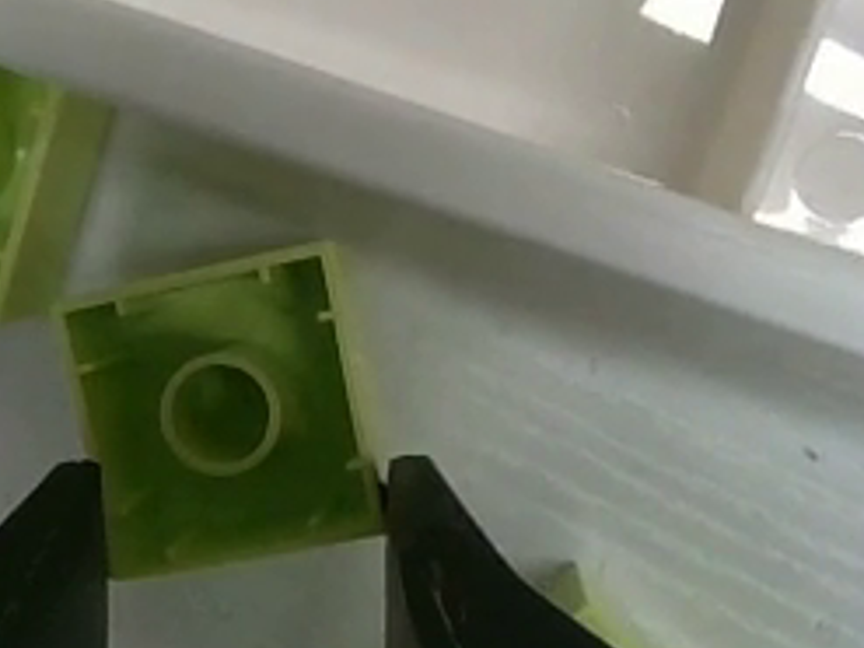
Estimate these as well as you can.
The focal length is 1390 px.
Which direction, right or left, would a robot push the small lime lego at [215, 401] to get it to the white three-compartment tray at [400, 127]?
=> right
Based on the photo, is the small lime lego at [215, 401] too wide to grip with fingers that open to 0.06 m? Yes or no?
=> no
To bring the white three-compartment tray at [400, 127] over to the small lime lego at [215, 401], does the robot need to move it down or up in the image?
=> down
